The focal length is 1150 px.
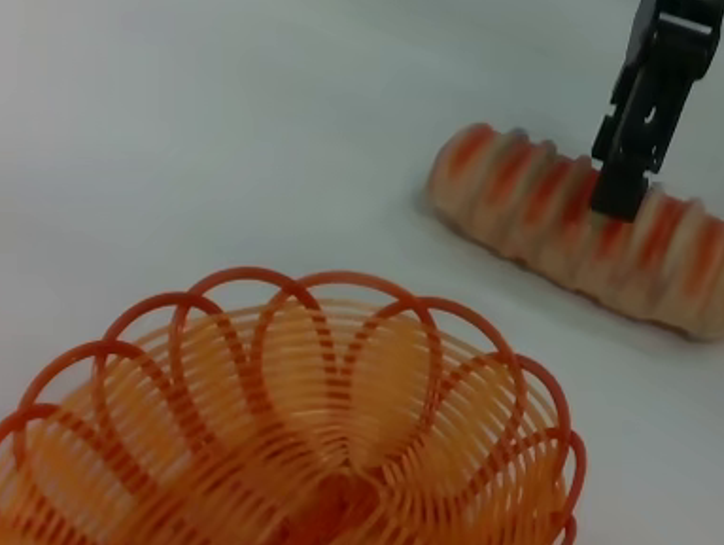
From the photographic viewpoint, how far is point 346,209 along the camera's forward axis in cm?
46.5

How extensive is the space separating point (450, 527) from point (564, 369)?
4.41 inches

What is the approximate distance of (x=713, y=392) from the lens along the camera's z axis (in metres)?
0.415

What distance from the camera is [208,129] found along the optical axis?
493 millimetres

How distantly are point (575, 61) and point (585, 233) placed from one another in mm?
225

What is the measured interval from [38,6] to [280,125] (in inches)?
5.59

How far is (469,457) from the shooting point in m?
0.328

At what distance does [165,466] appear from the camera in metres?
0.304

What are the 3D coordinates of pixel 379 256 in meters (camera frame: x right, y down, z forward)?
(0.007, -0.006, 0.442)

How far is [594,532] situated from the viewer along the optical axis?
1.142ft

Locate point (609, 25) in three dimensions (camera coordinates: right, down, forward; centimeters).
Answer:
(14.8, -14.8, 68.7)

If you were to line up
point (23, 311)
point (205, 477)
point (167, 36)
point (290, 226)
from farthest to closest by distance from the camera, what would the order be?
point (167, 36)
point (290, 226)
point (23, 311)
point (205, 477)

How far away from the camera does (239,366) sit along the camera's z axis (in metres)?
0.322

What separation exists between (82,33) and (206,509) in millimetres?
309

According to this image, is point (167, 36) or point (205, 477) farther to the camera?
point (167, 36)

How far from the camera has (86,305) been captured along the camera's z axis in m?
0.384

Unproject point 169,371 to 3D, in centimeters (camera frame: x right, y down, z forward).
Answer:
(-5.1, 2.6, 30.8)

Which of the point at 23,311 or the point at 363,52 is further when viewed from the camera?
the point at 363,52

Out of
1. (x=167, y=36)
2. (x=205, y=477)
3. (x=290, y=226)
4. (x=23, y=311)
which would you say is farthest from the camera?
(x=167, y=36)

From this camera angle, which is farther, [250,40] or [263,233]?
[250,40]

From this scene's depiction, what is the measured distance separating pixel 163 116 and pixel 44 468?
0.820ft

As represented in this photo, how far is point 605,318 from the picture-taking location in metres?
0.438

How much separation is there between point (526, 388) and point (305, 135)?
212 millimetres
